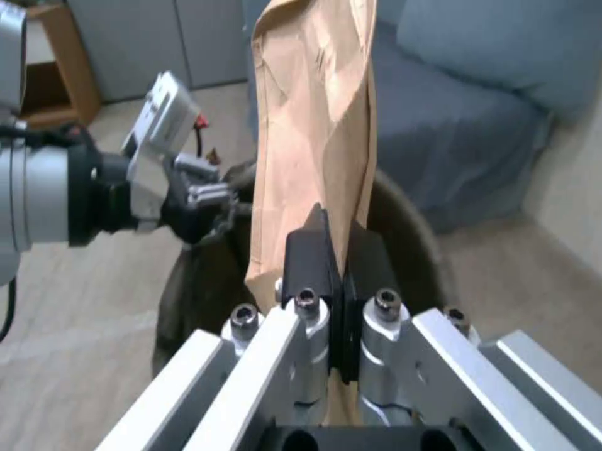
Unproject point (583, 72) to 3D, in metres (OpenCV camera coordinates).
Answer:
(0.635, -0.259, 0.689)

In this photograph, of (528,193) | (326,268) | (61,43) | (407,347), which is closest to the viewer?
(407,347)

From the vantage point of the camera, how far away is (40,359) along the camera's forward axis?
27.63 inches

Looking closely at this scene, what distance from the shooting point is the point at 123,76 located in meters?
1.921

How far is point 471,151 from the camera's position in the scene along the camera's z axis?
76.9 cm

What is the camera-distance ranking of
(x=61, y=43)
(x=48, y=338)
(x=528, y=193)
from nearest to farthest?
1. (x=48, y=338)
2. (x=528, y=193)
3. (x=61, y=43)

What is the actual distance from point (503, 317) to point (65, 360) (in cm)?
101.3

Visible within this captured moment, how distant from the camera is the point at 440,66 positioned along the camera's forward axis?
94.3cm

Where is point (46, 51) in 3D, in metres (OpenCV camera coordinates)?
(-1.260, -0.647, 1.528)

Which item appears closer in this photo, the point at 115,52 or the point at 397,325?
the point at 397,325

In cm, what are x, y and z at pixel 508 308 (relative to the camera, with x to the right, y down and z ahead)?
(49.9, 14.9, 73.5)

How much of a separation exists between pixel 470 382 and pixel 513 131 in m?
0.891

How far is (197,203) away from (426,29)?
954mm

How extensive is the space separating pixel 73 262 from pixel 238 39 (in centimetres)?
143.4

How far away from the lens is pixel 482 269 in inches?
32.49

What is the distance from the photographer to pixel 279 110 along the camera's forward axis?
176 mm

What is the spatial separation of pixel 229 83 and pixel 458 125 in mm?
1659

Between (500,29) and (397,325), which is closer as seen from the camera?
(397,325)

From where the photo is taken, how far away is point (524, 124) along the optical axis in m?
0.770

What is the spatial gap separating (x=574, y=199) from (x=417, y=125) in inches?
18.80

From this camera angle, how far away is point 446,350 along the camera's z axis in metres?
0.073

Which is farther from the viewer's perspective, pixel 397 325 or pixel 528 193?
pixel 528 193

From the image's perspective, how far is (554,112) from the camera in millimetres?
761
